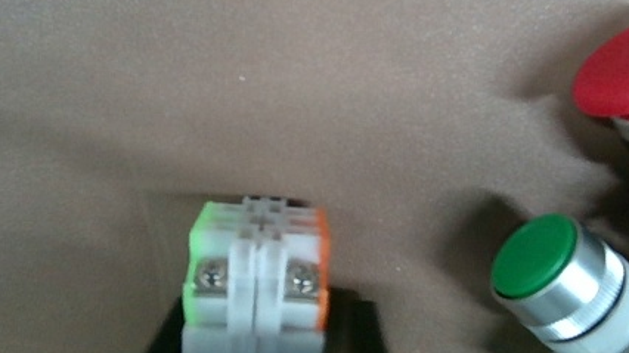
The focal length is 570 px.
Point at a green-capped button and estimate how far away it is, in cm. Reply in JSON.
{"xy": [535, 253], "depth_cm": 13.3}
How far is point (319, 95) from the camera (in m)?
0.147
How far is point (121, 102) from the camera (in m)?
0.145
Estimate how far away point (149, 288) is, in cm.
15.4
